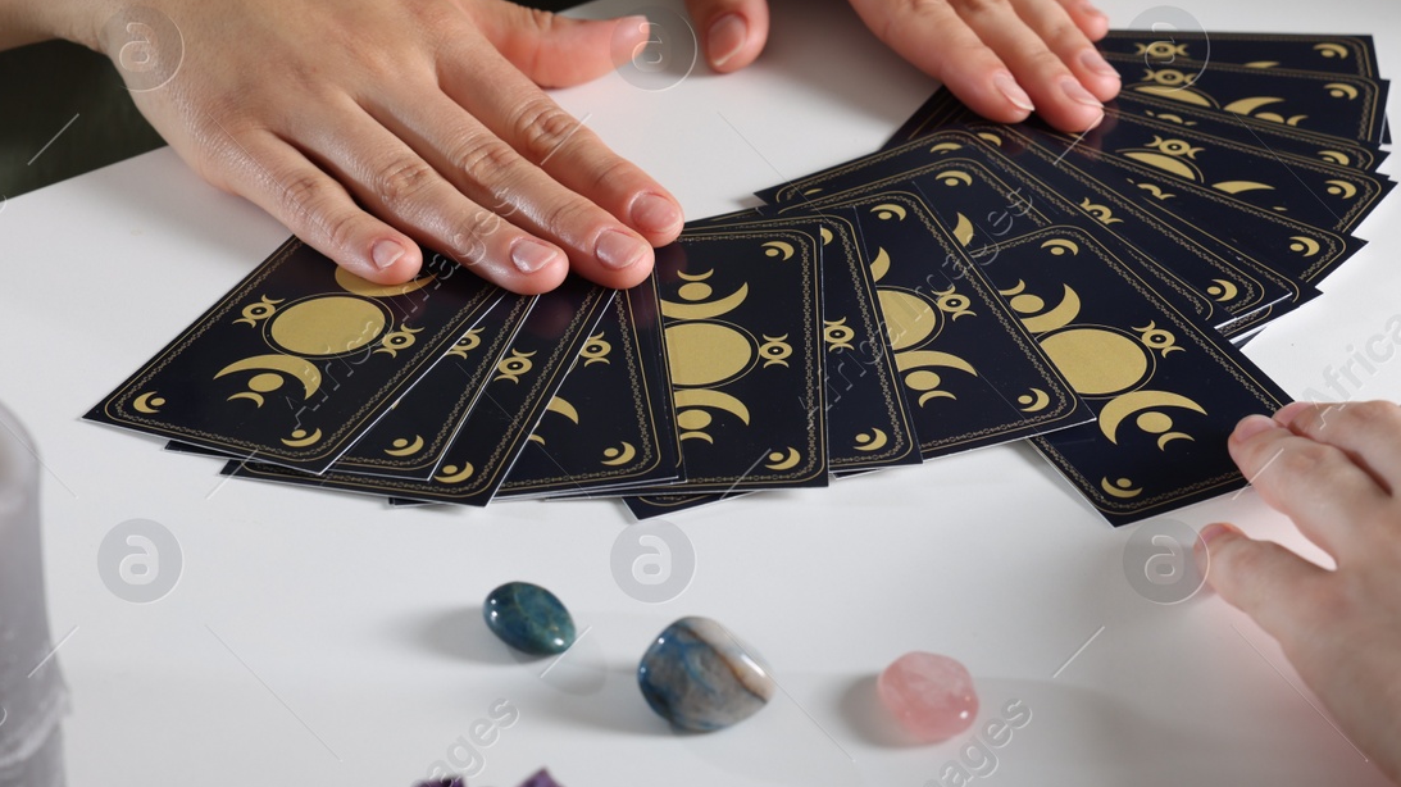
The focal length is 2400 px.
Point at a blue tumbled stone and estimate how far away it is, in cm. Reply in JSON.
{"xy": [701, 677], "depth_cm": 44.8}
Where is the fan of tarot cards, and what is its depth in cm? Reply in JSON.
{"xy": [835, 318], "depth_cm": 53.6}
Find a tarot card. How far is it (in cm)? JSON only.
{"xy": [1018, 209], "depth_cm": 57.2}
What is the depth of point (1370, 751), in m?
0.45
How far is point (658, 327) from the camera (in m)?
0.53
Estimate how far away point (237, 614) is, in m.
0.47
